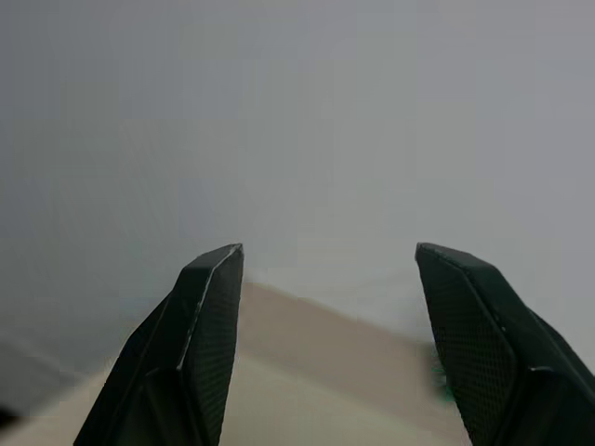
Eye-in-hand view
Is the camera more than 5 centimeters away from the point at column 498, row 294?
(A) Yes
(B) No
(A)
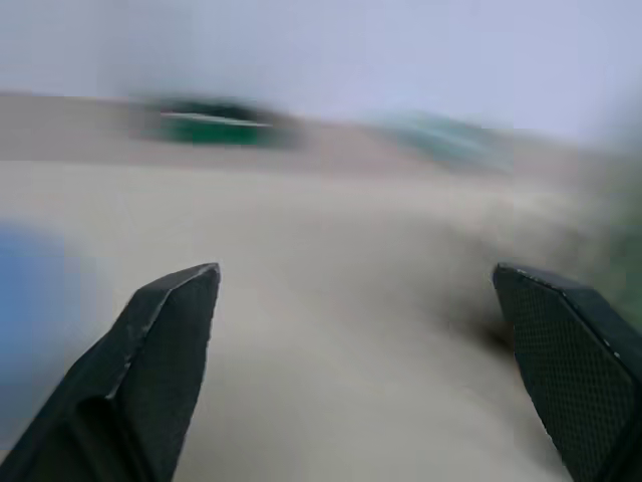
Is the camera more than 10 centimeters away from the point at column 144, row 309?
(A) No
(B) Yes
(A)
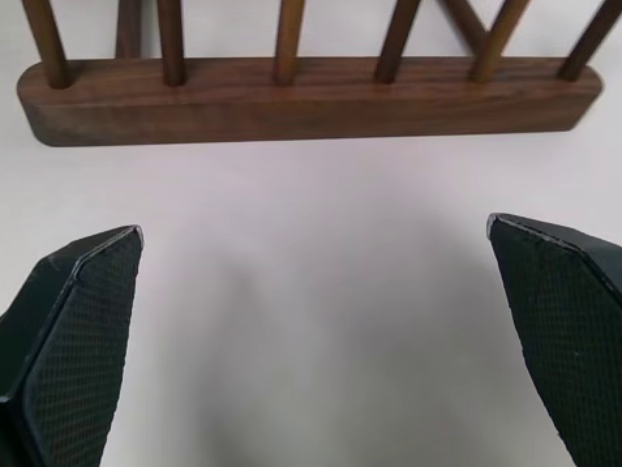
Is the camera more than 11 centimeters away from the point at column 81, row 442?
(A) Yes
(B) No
(B)
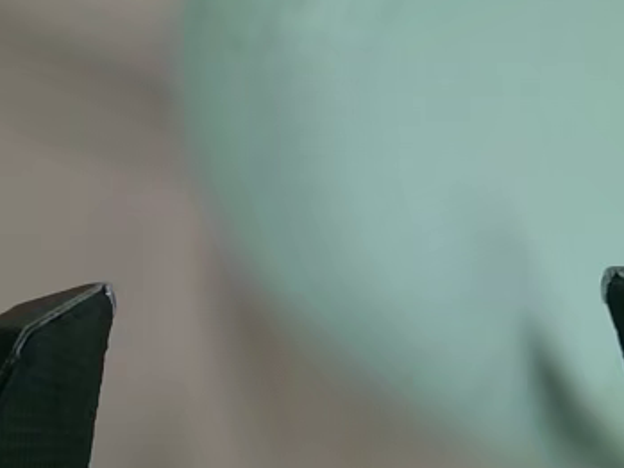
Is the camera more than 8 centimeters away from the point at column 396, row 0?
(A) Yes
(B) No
(A)
